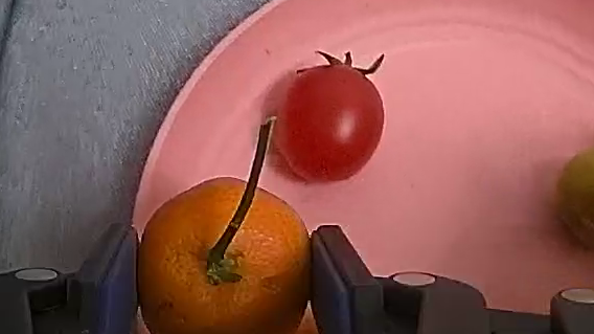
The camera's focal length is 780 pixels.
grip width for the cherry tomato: 0.032 m
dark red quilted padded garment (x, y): dark red quilted padded garment not found
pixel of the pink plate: (x=511, y=36)
